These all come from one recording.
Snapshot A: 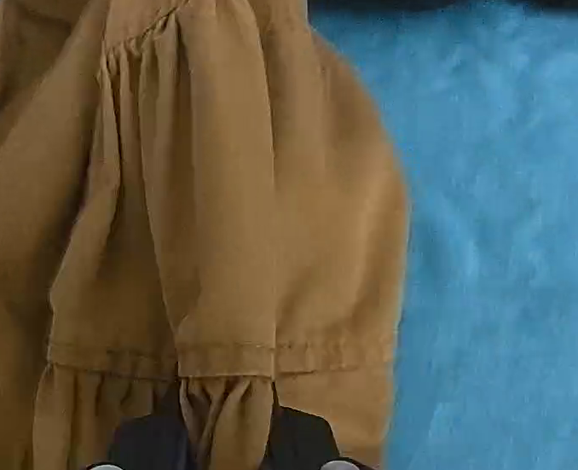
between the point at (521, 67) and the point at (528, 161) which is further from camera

the point at (521, 67)

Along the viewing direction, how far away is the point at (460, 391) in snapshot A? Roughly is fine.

5 in

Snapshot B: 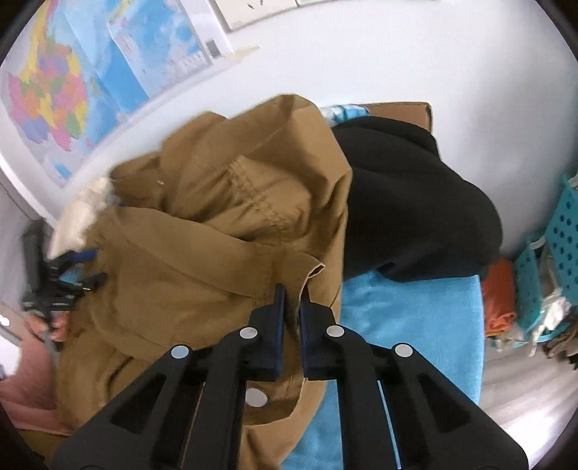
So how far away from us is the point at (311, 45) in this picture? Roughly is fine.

8 in

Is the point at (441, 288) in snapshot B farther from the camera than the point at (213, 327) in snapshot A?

yes

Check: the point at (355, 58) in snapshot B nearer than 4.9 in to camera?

no

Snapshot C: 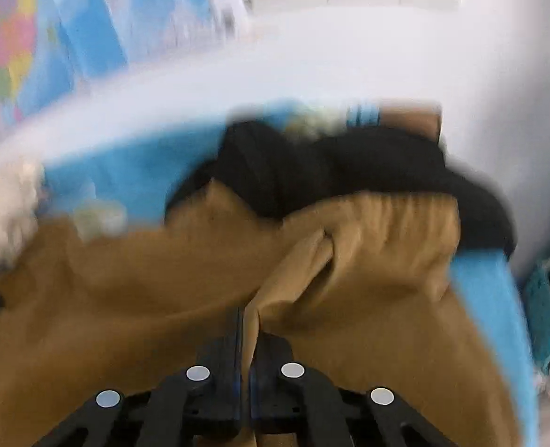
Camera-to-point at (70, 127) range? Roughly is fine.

16 in

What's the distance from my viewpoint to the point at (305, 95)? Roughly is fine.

15 in

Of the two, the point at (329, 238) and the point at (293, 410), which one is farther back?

the point at (329, 238)

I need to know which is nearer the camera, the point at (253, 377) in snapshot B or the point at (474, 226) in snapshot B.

the point at (253, 377) in snapshot B

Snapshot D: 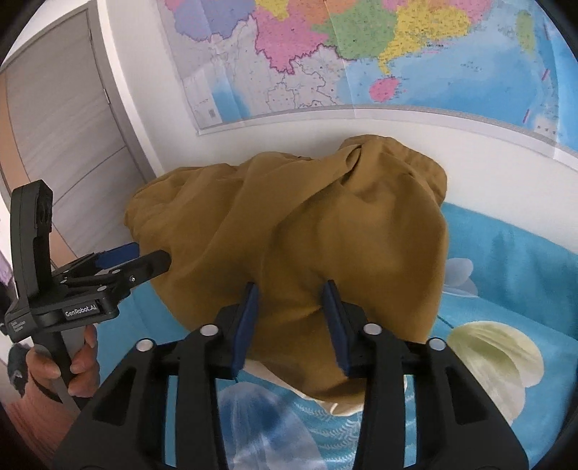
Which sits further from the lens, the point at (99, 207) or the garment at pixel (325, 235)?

the point at (99, 207)

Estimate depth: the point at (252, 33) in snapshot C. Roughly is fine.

12 in

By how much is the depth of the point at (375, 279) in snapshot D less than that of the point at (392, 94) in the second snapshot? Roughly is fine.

5 in

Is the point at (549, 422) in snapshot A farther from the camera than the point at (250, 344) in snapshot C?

yes

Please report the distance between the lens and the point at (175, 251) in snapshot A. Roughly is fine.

4 in

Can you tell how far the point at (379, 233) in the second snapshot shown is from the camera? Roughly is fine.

6 in

